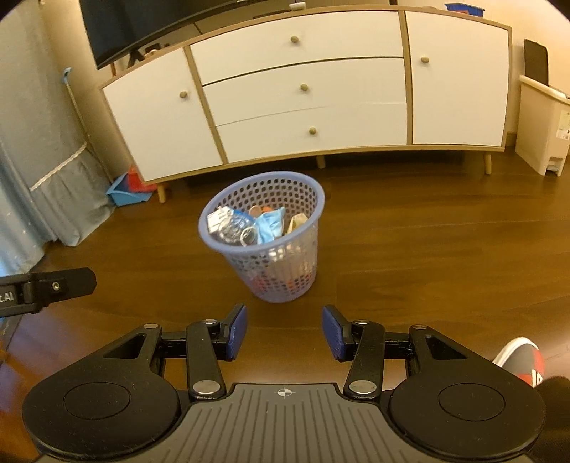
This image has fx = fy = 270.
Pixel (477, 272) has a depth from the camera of 0.51 m.
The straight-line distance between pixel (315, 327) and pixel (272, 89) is 0.64 m.
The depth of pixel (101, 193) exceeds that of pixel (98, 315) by 0.42 m.
